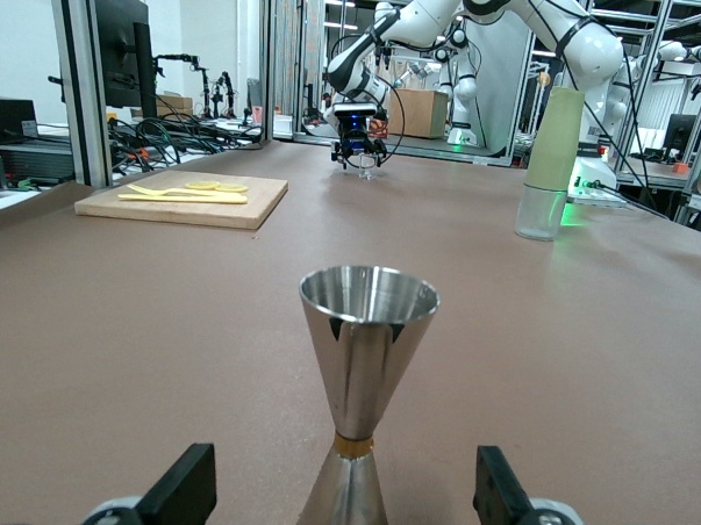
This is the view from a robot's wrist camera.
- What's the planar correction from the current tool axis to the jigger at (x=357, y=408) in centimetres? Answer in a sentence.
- To center the jigger at (x=357, y=408) on the tool axis, the gripper moves 0.4 cm right and 2.1 cm up.
